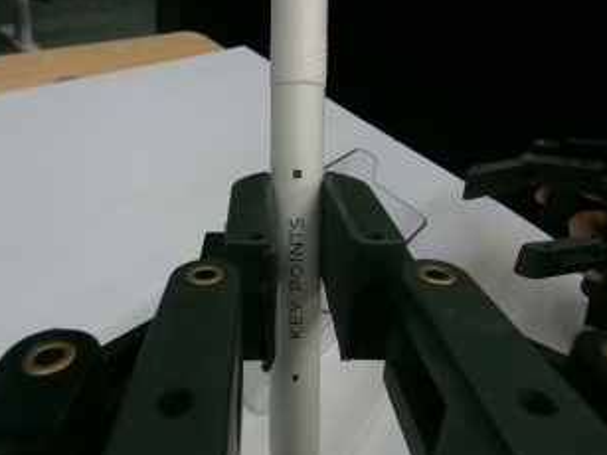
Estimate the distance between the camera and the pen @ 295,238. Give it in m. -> About 0.100 metres
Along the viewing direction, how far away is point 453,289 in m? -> About 0.069 metres
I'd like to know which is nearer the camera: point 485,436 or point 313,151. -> Point 485,436
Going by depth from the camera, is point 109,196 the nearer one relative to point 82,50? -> Yep
